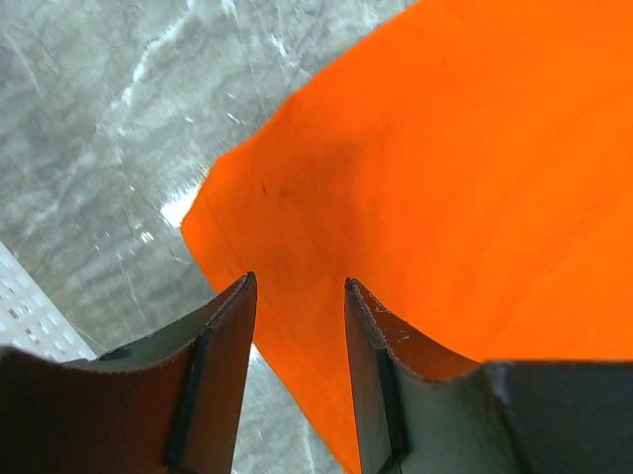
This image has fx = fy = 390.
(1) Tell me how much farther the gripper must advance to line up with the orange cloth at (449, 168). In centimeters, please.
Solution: Around 7.9 cm forward.
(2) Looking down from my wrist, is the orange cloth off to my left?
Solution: no
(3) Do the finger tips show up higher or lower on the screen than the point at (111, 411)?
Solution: In the photo, the finger tips appear higher than the point at (111, 411).
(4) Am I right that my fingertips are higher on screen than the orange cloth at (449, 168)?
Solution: No.
